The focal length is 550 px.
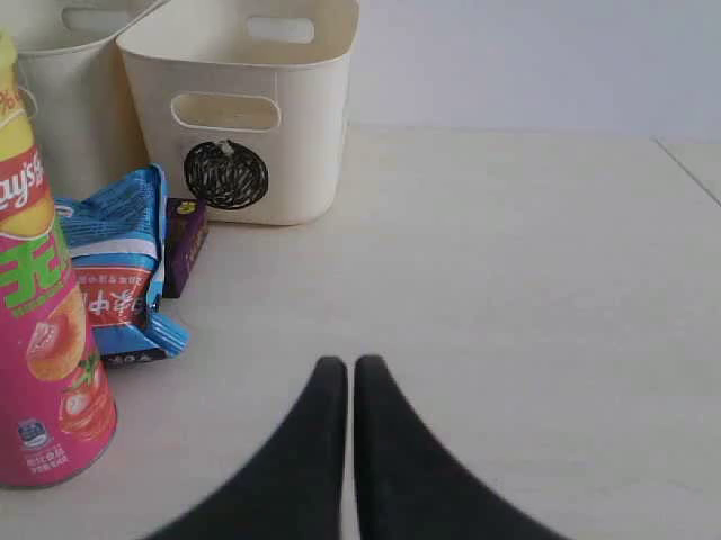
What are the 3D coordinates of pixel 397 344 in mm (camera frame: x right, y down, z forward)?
(25, 65, 366)

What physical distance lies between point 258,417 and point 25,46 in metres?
0.497

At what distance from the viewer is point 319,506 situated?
0.065 metres

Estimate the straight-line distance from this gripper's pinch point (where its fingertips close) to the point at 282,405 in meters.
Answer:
0.216

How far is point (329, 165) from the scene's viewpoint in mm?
463

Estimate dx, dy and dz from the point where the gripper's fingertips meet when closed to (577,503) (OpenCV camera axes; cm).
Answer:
(11.0, 9.7, 16.1)

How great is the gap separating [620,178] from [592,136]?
0.102m

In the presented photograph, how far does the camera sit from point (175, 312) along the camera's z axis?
384 mm

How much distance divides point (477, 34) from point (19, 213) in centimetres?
51.1

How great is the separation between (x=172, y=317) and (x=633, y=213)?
0.410 metres

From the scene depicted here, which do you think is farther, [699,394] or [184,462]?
[699,394]

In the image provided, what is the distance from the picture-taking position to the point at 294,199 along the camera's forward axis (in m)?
0.457

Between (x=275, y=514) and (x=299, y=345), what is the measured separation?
0.990 feet

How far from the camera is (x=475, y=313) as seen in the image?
1.293ft

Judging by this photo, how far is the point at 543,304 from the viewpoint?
40.5 cm

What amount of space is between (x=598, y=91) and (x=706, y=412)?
40.8cm

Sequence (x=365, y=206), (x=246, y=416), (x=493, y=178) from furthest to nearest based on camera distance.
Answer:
1. (x=493, y=178)
2. (x=365, y=206)
3. (x=246, y=416)

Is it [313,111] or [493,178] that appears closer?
[313,111]

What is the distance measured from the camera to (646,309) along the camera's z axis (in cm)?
40.4

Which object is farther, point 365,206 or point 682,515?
point 365,206

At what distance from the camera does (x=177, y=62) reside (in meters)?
0.383

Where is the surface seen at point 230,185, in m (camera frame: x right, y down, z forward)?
(-0.102, -0.049, 0.444)

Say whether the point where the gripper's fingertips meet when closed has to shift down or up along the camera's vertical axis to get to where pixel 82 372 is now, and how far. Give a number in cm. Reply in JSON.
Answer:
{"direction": "down", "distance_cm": 2.7}

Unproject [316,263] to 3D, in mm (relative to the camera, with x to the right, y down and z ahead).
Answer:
(-33, 14, 435)

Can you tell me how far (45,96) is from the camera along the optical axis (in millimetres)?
405

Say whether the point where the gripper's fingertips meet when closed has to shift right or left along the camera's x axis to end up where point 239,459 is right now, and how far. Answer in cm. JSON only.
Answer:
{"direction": "left", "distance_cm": 6.2}

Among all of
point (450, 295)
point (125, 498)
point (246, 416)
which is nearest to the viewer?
point (125, 498)
